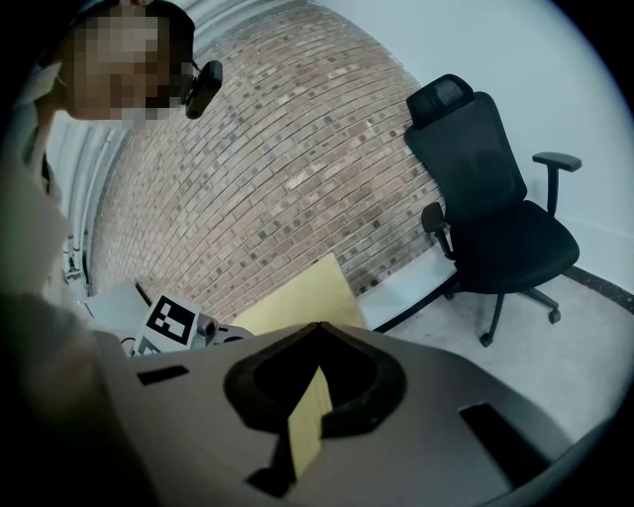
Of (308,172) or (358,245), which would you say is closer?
(308,172)

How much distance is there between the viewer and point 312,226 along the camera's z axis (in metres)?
0.763

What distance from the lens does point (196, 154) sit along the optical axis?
636 millimetres

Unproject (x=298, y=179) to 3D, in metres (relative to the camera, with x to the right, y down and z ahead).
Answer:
(-0.098, -0.340, 0.701)

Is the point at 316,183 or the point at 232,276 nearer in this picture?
the point at 316,183

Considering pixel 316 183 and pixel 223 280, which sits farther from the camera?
pixel 223 280

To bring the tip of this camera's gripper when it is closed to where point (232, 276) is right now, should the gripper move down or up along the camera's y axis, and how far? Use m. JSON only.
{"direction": "down", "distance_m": 0.125}

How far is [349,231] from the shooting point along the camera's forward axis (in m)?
0.772

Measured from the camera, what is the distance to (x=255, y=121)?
0.608 meters

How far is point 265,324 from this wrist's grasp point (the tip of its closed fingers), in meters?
0.377

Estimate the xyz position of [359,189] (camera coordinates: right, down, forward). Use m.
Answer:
(0.206, -0.296, 0.716)

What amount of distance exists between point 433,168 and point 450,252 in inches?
16.36

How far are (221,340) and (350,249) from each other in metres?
0.708

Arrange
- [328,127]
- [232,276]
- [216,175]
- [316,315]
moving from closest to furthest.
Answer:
[316,315] → [328,127] → [216,175] → [232,276]

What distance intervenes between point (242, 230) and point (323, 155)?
0.577m

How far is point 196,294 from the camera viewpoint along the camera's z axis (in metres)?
0.867

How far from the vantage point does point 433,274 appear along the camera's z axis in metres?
0.786

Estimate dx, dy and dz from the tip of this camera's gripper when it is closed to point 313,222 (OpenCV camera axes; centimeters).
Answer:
(-1.8, -18.5, 65.2)

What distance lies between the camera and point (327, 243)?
78.7 cm

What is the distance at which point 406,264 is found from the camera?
82.6 centimetres

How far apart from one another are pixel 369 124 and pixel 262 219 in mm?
761

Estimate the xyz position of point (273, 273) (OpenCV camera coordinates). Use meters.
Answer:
(-0.256, 0.150, 0.831)

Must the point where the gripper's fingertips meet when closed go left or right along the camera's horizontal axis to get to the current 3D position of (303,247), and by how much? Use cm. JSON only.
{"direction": "left", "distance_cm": 7.2}

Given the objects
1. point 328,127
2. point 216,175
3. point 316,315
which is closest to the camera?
point 316,315

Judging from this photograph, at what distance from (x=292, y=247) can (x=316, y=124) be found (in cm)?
65.3

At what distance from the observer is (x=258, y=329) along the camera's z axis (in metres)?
0.407

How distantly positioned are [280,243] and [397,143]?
83.5cm
